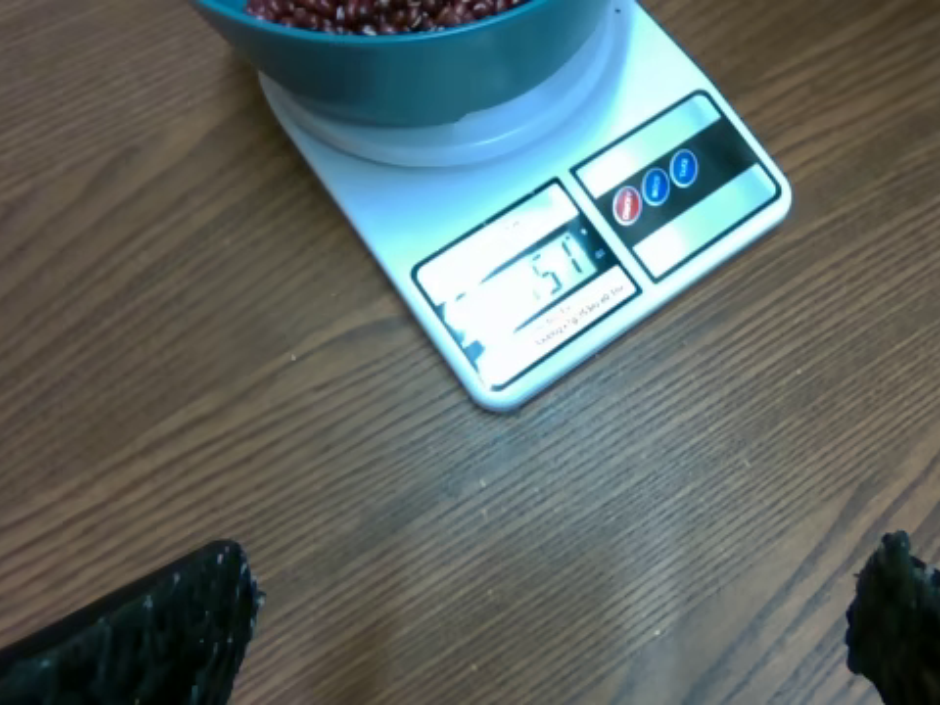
Operator: How far apart are the fingertips and the bowl at pixel (427, 57)? Tell me briefly.
Robot: The bowl at pixel (427, 57) is 14.3 cm away.
